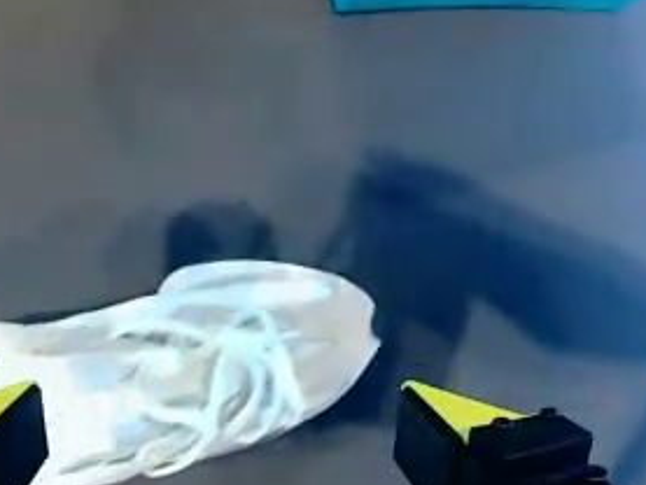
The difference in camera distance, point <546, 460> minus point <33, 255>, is -18.6cm.
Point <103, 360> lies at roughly 19.8cm from the camera.
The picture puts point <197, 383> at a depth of 20.7cm.
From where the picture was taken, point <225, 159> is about 30.4cm away.
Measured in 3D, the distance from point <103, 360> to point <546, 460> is 18.3cm.
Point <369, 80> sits 33.8cm from the camera.
